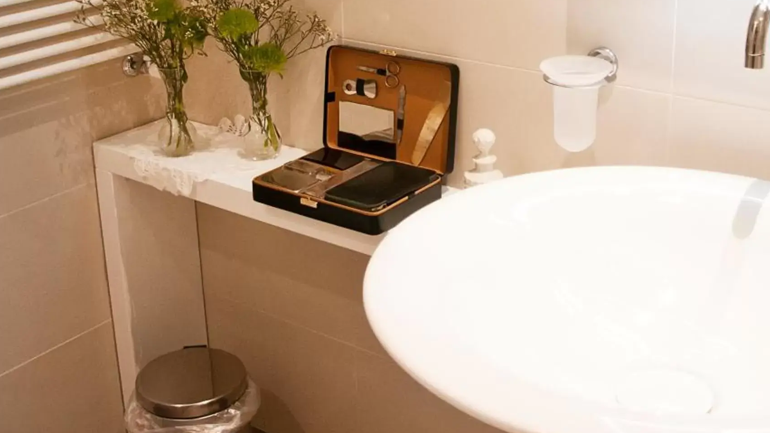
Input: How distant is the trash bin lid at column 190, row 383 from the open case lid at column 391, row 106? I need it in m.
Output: Roughly 0.57 m.
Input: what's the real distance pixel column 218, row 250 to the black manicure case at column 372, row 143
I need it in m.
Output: Roughly 0.47 m in a straight line.
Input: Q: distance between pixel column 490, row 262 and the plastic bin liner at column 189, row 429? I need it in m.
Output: Approximately 0.81 m.
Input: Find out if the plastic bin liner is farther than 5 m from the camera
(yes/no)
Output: no
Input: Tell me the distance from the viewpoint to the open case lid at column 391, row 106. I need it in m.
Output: 2.27 m or so.
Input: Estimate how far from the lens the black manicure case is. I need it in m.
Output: 2.29 m or so.
